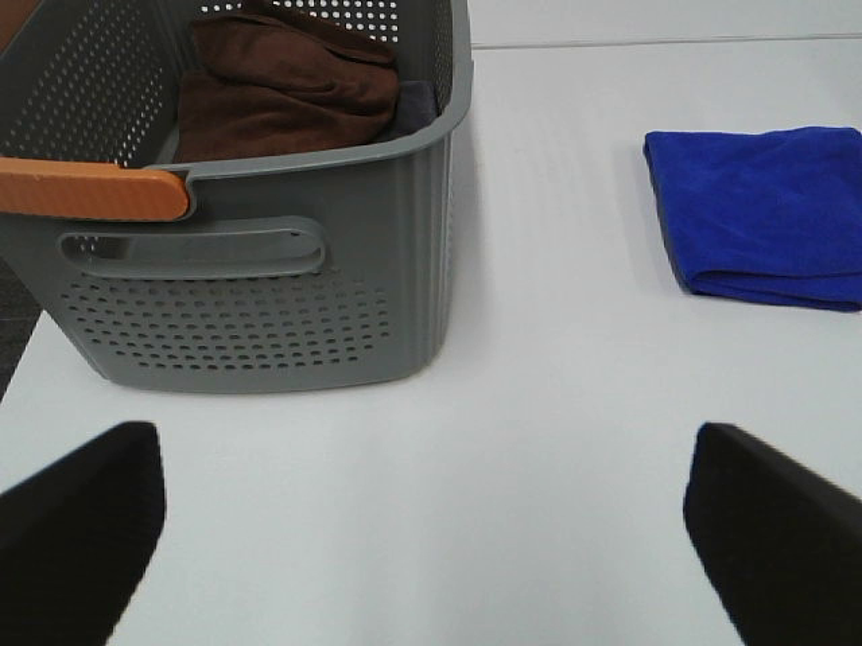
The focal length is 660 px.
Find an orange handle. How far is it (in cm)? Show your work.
Pixel: (88, 189)
Edges: (94, 219), (97, 163)
Apparent span = sqrt((97 - 94)**2 + (219 - 163)**2) = 56 px
Real span ~ 2.3 cm
Distance = focal length * real span / apparent span = 660 * 2.3 / 56 = 27.1 cm
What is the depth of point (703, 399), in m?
0.41
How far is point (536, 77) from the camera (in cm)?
63.3
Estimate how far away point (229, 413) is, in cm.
41.2
